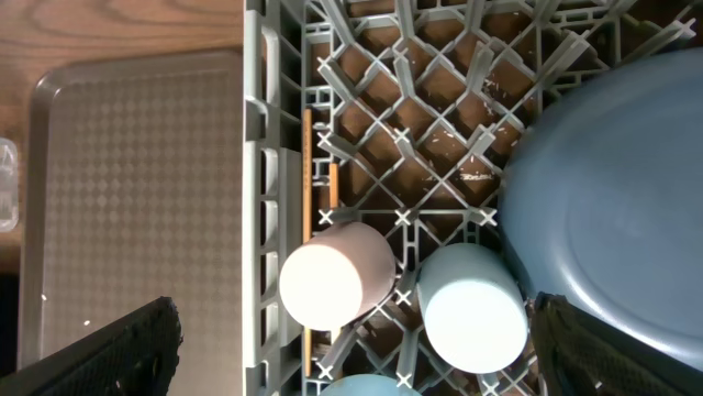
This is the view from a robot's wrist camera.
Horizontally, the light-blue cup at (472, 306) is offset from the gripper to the right.
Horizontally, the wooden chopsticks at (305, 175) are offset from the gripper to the left.
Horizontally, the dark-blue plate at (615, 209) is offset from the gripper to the right.
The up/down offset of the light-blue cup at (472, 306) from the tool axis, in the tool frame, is 7.1 centimetres down.
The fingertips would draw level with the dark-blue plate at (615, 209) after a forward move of 10.3 centimetres.
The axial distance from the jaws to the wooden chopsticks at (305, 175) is 22.8 centimetres.
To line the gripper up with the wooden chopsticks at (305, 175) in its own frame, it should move 4.0 centimetres to the left and 4.5 centimetres down.
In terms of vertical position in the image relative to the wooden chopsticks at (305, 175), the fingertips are further down.
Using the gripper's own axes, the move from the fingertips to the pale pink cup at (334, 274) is 0.9 centimetres to the left, 6.6 centimetres down and 11.2 centimetres forward.
